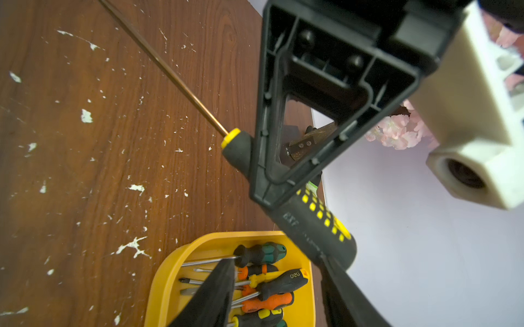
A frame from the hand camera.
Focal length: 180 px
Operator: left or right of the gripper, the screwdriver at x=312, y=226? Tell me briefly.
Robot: right
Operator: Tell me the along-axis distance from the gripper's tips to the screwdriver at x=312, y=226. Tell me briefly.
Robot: I'd say 0.4 inches.
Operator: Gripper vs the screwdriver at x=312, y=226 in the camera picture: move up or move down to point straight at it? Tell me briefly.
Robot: Shift up, then it points at the screwdriver at x=312, y=226.
